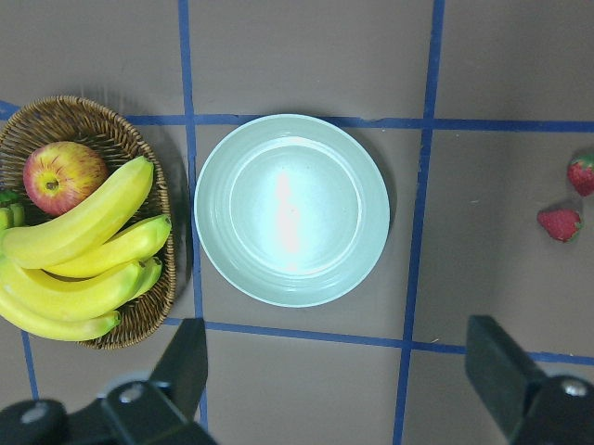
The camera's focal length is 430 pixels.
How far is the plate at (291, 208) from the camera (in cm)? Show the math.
Real span ≈ 19.7 cm
Edges: (194, 210), (389, 210)
Span in the image = 389 - 194 = 195 px
Depth = focal length · real span / span in the image = 430 · 19.7 / 195 = 43.4 cm
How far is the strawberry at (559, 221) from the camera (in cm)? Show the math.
Real span ≈ 2.9 cm
Edges: (558, 210), (561, 241)
Span in the image = √((561 - 558)² + (241 - 210)²) = 31 px
Depth = focal length · real span / span in the image = 430 · 2.9 / 31 = 40.2 cm
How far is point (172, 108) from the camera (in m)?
0.450
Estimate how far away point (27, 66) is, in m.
0.464
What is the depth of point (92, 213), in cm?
40.2
